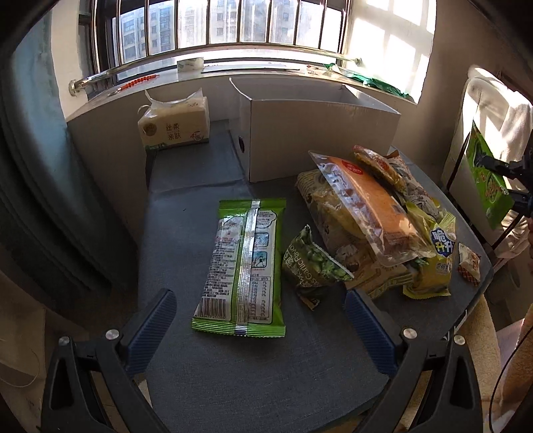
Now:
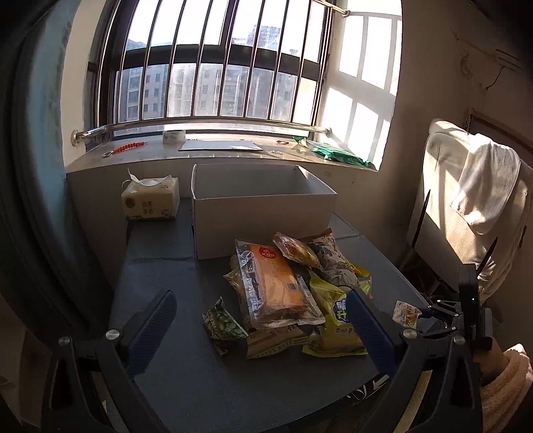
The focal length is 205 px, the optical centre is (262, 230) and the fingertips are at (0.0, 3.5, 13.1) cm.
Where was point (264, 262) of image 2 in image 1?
[356, 177]
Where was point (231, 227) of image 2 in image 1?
[292, 141]
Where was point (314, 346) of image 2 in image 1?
[409, 287]
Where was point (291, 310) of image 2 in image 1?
[410, 239]
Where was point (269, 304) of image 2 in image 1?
[388, 230]
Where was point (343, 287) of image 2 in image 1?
[427, 215]
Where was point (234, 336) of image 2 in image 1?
[334, 280]
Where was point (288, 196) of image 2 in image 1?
[356, 107]
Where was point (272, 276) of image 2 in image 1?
[374, 195]
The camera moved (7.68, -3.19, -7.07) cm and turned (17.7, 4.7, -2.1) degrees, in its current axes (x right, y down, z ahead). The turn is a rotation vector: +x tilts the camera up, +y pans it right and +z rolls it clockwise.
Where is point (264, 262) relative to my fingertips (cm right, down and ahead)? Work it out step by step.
Match in image 1: (356, 177)
Lens distortion: too large to triangulate
Estimated depth ≈ 27.1 cm
Right of the camera = (x - centre x) · depth / focal length = (264 - 262) · 27.1 / 205 = 0.3 cm
Down from the camera = (y - centre y) · depth / focal length = (262 - 230) · 27.1 / 205 = 4.2 cm
Offset = (right, down, depth) - fingertips = (0.3, 4.2, 27.1) - (0.0, 3.5, 13.1) = (0.3, 0.7, 14.0) cm
Between the fingers? no
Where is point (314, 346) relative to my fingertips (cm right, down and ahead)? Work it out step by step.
Match in image 1: (409, 287)
Lens distortion: too large to triangulate
Estimated depth ≈ 22.5 cm
Right of the camera ≈ 6.7 cm
Down from the camera ≈ 14.8 cm
Offset = (right, down, depth) - fingertips = (6.7, 14.8, 22.5) - (0.0, 3.5, 13.1) = (6.7, 11.3, 9.4) cm
Between the fingers? no
